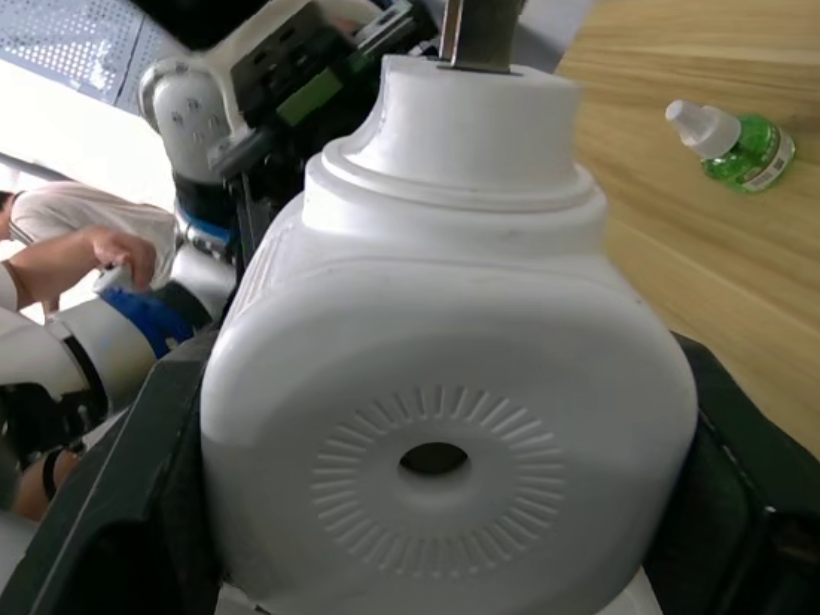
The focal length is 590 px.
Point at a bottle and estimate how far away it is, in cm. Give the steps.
Location: (747, 151)
Edges: (667, 112), (783, 170)
Size in the image = sqrt((783 - 667)**2 + (170 - 112)**2) = 130 px
Actual size ~ 7.7 cm
Distance = focal length * actual size / size in the image = 590 * 7.7 / 130 = 34.9 cm
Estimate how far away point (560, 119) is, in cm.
6.3
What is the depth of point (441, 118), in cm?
6.1
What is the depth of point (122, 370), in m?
0.299
